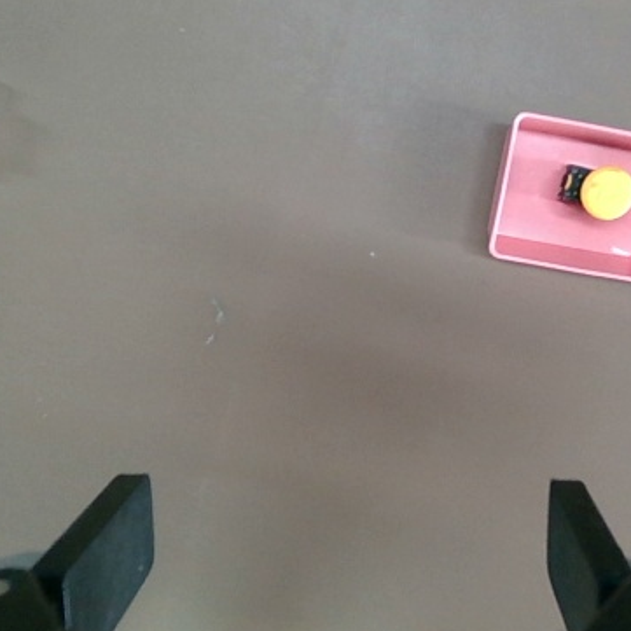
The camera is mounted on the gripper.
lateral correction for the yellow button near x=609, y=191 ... right
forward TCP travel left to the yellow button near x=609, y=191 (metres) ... 0.33
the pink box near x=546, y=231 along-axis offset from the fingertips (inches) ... 16
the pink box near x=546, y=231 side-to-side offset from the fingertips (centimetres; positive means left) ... -14
